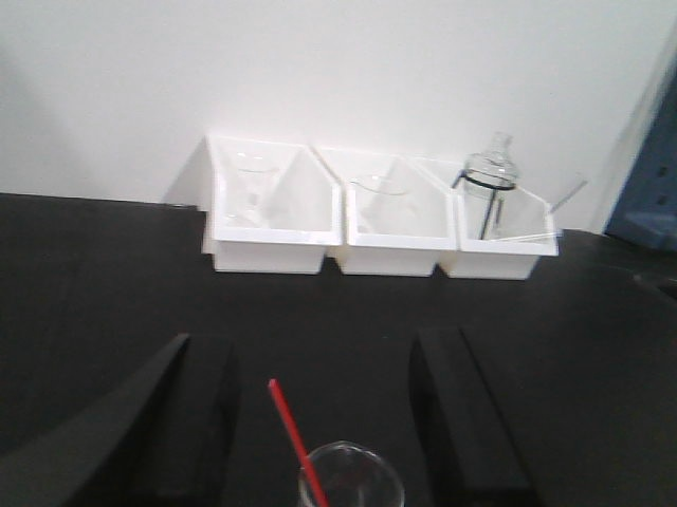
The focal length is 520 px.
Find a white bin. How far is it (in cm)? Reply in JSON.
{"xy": [273, 213], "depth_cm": 76.3}
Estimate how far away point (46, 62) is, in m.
0.66
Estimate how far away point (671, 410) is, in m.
0.53
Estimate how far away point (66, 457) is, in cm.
6.8
